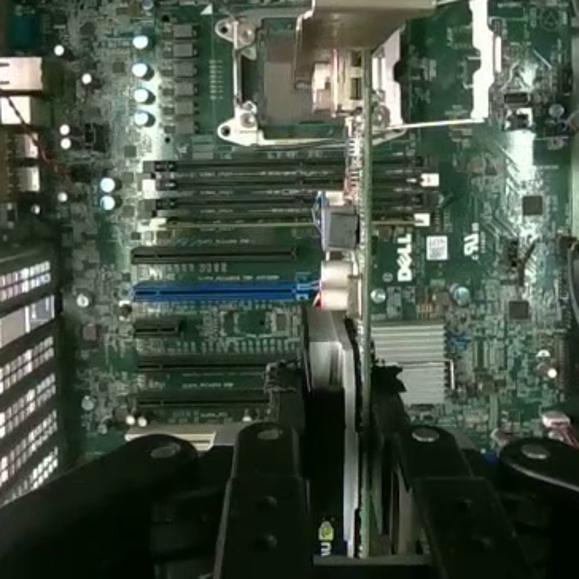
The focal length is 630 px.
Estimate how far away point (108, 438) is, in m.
0.353
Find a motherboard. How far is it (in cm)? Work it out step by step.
Location: (223, 205)
Opposite edges: (51, 187), (568, 174)
Apparent size = sqrt((568 - 51)^2 + (187 - 174)^2) = 517 px
True size ≈ 28.5 cm
Distance = focal length * true size / apparent size = 630 * 28.5 / 517 = 34.7 cm
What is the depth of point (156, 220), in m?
0.325
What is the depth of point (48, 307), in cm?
33.5
